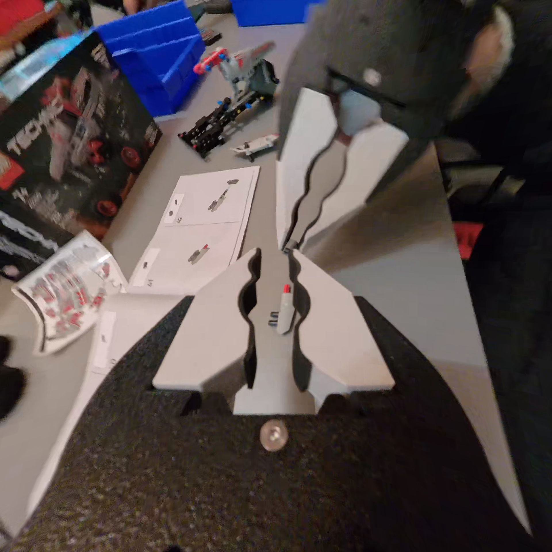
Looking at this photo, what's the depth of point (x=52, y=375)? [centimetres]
23.8 centimetres
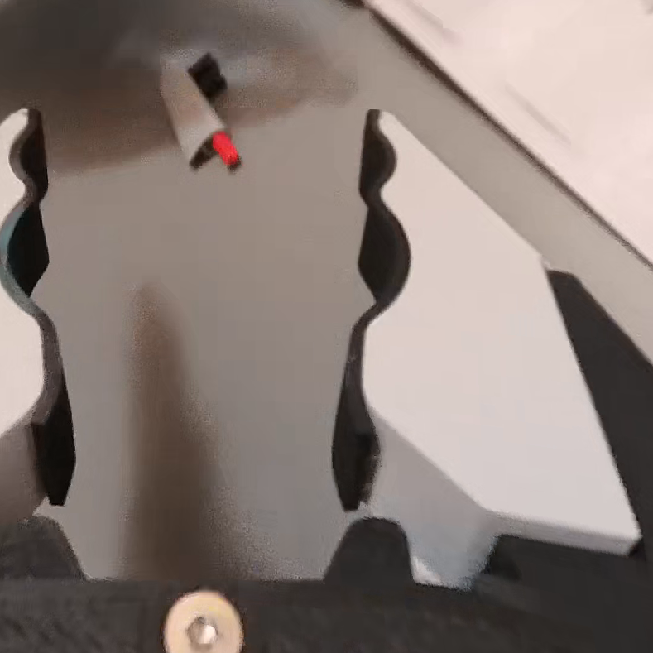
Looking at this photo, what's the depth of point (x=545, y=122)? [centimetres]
15.4 centimetres
